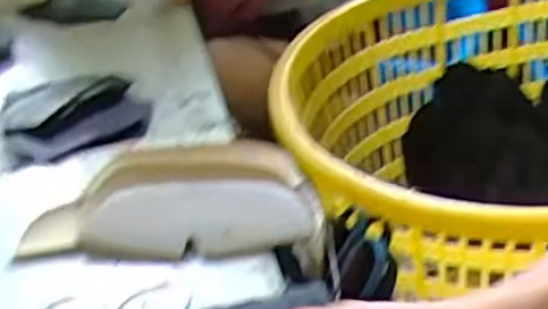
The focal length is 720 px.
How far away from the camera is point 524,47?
37.31 inches

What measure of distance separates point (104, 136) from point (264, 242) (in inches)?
8.55

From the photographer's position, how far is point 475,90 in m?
0.95

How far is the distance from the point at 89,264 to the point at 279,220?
136 millimetres

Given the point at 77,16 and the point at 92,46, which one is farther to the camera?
the point at 77,16

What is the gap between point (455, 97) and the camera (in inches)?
36.79

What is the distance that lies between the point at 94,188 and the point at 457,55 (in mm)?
557

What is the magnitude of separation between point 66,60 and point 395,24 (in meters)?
0.39

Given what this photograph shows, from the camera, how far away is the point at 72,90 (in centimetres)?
72.2

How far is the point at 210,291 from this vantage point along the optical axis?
0.49m

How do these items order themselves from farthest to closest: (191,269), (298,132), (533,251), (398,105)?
(398,105) > (298,132) > (533,251) > (191,269)

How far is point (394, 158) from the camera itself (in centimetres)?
98.2

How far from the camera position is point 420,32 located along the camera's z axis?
2.933ft

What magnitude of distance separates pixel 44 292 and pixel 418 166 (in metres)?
0.62

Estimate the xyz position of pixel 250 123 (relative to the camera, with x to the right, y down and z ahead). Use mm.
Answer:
(-35, -46, 1075)

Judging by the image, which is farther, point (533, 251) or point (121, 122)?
point (121, 122)

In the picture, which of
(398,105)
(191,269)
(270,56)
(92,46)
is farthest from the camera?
(270,56)

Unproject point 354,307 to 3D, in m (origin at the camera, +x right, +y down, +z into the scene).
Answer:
(0.030, 0.058, 0.272)

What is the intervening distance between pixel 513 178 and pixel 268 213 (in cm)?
43.0

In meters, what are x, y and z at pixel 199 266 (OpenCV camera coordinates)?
(-0.052, 0.078, 0.505)

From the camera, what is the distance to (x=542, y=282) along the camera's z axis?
274 millimetres

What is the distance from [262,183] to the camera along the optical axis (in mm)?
540

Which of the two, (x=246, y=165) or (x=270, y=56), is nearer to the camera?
(x=246, y=165)
